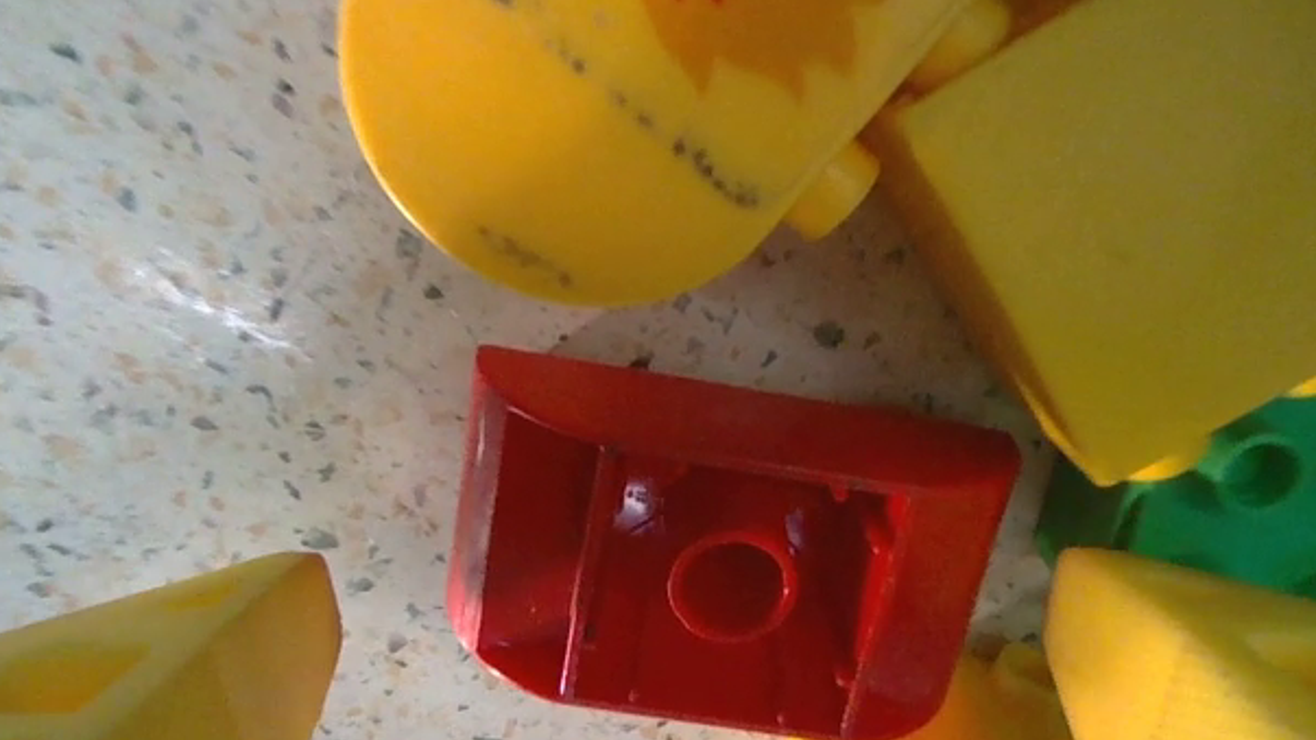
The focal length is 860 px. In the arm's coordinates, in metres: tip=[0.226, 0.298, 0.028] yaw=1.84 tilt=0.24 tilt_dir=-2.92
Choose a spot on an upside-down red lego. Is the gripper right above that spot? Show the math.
Upside-down red lego: at (730, 544)
Going straight down, the gripper lands at: (690, 596)
Offset right in the image ≈ 0.004 m
Offset up in the image ≈ 0.007 m
Image right, in the arm's axes = (cos(yaw), sin(yaw)) = (cos(1.84), sin(1.84)) = (-0.266, 0.964)
Image up, in the arm's axes = (-sin(yaw), cos(yaw)) = (-0.964, -0.266)
Move = offset right · image right + offset up · image up = 0.004 · (-0.266, 0.964) + 0.007 · (-0.964, -0.266) = (-0.008, 0.002) m
New position = tip + move = (0.226, 0.298) + (-0.008, 0.002) = (0.218, 0.300) m
Length of the move = √((-0.008)² + 0.002²) = 0.008 m
Lined up (within 0.02 m)? 0.008 < 0.02, so yes
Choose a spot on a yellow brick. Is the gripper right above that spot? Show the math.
Yellow brick: at (1144, 184)
Going straight down, the gripper lands at: (690, 596)
Offset right in the image ≈ 0.037 m
Offset up in the image ≈ 0.046 m
Image right, in the arm's axes = (cos(yaw), sin(yaw)) = (cos(1.84), sin(1.84)) = (-0.266, 0.964)
Image up, in the arm's axes = (-sin(yaw), cos(yaw)) = (-0.964, -0.266)
Move = offset right · image right + offset up · image up = 0.037 · (-0.266, 0.964) + 0.046 · (-0.964, -0.266) = (-0.054, 0.023) m
New position = tip + move = (0.226, 0.298) + (-0.054, 0.023) = (0.172, 0.321) m
Length of the move = √((-0.054)² + 0.023²) = 0.059 m
Lined up (within 0.02 m)? 0.059 ≥ 0.02, so no
